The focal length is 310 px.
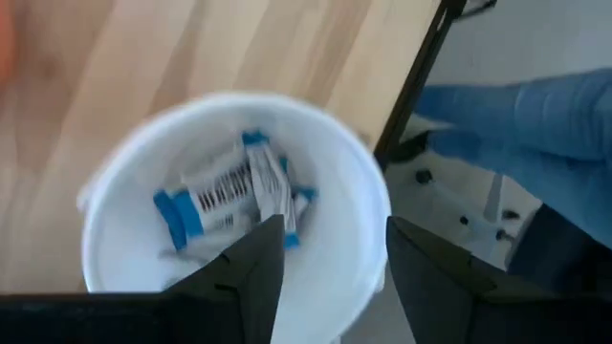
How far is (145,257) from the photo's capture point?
7.15 inches

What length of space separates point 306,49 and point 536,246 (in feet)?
3.44

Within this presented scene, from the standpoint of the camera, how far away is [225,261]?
0.07m

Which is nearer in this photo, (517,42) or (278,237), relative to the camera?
(278,237)

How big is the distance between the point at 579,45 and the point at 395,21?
1.94 m

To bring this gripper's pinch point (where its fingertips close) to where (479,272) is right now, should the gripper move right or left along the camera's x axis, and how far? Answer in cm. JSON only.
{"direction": "right", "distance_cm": 2.7}

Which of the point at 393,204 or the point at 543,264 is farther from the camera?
the point at 393,204

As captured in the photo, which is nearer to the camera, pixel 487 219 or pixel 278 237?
pixel 278 237

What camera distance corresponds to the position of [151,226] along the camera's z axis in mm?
206

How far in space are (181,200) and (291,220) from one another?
0.260 ft

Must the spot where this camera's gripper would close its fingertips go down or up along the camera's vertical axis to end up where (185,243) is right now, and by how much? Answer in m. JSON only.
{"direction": "down", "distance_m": 0.031}

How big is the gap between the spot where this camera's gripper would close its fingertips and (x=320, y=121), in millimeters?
61

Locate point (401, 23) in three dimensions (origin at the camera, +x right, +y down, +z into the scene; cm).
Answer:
(8.4, -13.8, 27.9)

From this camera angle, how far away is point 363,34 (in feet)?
0.88

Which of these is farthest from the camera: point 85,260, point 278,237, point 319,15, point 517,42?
point 517,42

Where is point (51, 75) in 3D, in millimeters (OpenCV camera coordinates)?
(-170, -66, 202)

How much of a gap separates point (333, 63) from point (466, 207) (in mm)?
1251

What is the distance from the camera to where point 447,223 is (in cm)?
139.5

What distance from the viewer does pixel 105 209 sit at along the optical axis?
0.417 feet

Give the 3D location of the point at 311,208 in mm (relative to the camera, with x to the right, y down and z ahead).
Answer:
(2, 26, 236)

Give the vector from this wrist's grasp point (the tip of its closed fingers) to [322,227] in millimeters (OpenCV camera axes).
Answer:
(0, 19, 112)

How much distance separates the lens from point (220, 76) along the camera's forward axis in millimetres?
237

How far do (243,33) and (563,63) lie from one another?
6.449 ft

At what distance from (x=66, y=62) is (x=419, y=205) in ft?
4.27

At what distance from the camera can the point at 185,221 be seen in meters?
0.22

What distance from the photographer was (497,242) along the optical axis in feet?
4.27

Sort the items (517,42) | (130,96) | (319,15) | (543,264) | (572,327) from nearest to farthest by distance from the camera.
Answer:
(572,327), (130,96), (319,15), (543,264), (517,42)
